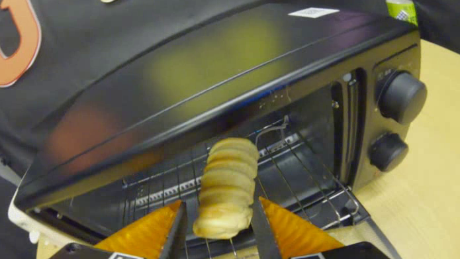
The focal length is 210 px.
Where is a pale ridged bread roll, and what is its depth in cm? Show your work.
Position in the image: (227, 193)
Edges: (200, 184), (254, 193)
Size in pixels = sqrt((254 - 200)^2 + (193 - 184)^2) = 55 px
Real size: about 4.2 cm
Distance from the camera = focal length * real size / size in pixels = 210 * 4.2 / 55 = 16.0 cm
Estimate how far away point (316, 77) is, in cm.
8.1
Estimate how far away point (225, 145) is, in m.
0.18
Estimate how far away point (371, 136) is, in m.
0.12
